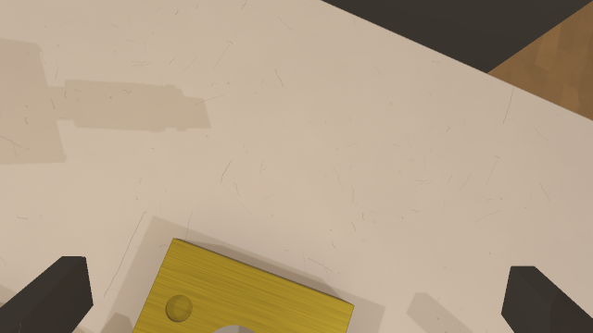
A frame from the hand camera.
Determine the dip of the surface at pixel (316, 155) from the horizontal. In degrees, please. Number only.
0
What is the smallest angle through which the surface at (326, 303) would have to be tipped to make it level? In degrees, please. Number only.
0
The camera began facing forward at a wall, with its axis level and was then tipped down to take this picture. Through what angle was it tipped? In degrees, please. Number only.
76
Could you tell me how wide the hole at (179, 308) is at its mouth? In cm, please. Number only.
1.5
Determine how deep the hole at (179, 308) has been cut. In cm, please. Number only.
0.4
